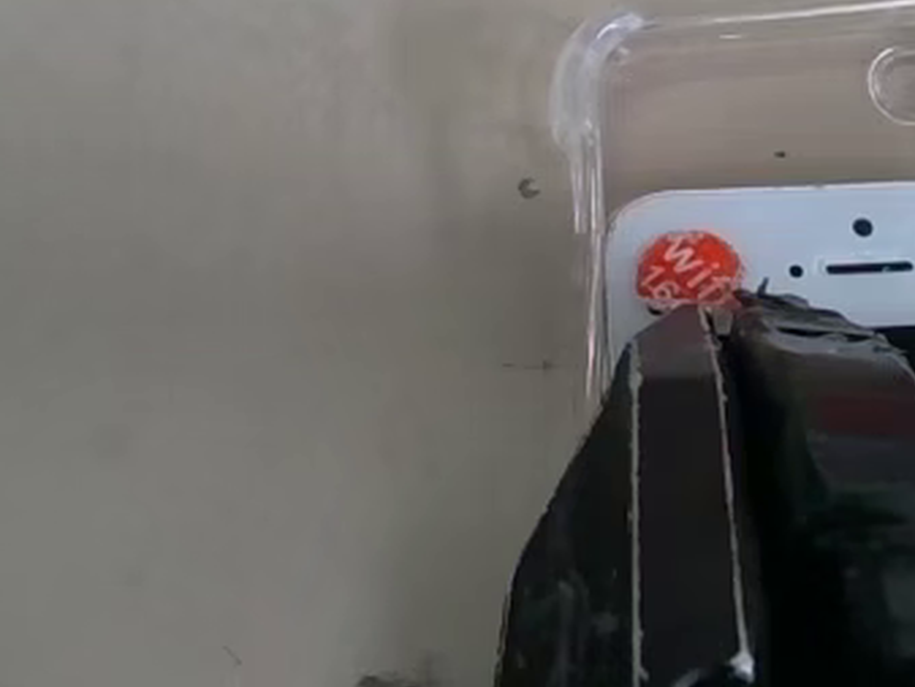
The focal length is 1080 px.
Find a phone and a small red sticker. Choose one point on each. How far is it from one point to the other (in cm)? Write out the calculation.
Phone: pixel (905, 248), depth ≈ 10.3 cm
Small red sticker: pixel (688, 272), depth ≈ 10.1 cm
Difference in the image plane ≈ 2.1 cm
Depth difference = 10.3 - 10.1 = 0.2 cm
Distance = √(difference in the image plane² + depth difference²) = √(2.1² + 0.2²) = 2.1 cm
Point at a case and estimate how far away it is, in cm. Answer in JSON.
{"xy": [810, 55], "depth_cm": 11.4}
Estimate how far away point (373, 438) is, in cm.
9.9
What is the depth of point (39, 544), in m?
0.095
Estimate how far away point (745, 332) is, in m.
0.094
